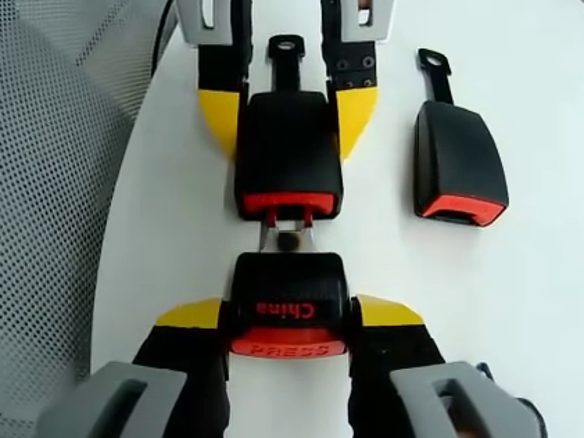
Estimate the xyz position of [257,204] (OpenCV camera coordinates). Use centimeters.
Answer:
(-1.6, -0.7, 13.7)

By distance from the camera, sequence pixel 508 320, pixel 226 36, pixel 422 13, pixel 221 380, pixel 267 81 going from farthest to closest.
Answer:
pixel 422 13, pixel 267 81, pixel 508 320, pixel 226 36, pixel 221 380

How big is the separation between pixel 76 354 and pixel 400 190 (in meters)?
0.216

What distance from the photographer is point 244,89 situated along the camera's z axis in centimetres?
13.2

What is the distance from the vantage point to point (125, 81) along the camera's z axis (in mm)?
187

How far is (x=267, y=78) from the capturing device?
19.0 cm

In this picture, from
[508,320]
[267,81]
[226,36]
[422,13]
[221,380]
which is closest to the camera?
[221,380]

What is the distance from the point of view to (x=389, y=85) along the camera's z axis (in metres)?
0.194

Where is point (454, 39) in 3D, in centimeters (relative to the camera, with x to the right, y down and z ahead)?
(16.9, -17.4, 22.4)

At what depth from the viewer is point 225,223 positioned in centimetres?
15.2

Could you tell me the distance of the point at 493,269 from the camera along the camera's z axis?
0.144 m

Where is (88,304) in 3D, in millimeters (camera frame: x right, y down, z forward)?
(-123, 57, 144)

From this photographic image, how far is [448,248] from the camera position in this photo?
149mm

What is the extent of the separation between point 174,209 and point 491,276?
187 mm

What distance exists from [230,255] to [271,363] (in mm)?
57

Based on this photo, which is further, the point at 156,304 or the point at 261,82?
the point at 261,82

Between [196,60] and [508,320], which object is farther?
[196,60]

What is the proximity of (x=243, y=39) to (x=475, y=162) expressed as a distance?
13.4 centimetres

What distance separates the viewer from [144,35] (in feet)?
0.659

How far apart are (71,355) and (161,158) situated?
0.452ft

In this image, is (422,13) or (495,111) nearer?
(495,111)

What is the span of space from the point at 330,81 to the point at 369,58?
0.023m

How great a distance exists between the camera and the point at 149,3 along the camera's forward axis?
198mm
